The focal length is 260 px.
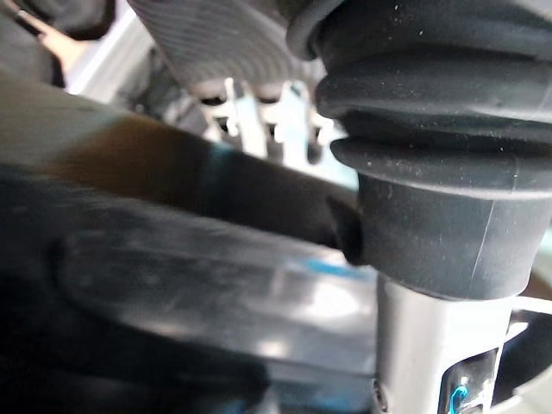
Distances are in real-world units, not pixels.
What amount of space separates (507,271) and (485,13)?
6.3 centimetres

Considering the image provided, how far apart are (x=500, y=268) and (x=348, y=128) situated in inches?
2.23

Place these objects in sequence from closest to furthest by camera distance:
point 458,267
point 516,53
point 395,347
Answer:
point 516,53, point 458,267, point 395,347

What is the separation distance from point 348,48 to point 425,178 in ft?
0.12

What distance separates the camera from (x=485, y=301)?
7.7 centimetres

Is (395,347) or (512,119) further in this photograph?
(395,347)

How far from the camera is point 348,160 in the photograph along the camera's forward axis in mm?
78

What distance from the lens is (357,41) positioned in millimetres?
65

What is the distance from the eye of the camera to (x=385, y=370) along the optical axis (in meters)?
0.12

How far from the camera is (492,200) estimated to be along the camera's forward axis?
0.06 meters

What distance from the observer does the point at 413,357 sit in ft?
0.35

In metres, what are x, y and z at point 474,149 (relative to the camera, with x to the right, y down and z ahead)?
(0.043, -0.015, 0.059)

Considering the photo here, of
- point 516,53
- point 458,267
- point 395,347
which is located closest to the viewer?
point 516,53

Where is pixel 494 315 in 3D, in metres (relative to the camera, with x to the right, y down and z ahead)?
(0.066, 0.031, 0.082)

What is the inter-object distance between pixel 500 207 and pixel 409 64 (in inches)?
1.60

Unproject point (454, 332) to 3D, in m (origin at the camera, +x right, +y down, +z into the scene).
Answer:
(0.054, 0.037, 0.083)

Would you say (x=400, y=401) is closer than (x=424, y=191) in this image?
No

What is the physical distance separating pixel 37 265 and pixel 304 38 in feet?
0.62

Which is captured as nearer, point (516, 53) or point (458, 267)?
point (516, 53)

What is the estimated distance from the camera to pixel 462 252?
7.2 centimetres

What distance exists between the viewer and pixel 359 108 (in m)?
0.07

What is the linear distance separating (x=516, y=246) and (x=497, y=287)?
1.3 centimetres

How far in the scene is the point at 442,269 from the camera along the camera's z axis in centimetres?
7.6
